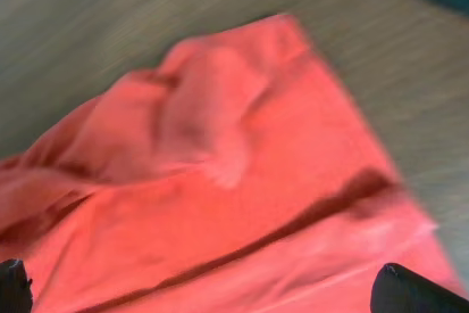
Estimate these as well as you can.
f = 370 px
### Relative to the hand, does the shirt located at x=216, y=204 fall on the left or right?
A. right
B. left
A.

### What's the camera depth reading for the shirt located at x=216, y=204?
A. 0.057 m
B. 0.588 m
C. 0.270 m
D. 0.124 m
C.

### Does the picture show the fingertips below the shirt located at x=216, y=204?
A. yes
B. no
A.

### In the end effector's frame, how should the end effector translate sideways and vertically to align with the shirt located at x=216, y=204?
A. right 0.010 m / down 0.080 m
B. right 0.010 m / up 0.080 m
A.

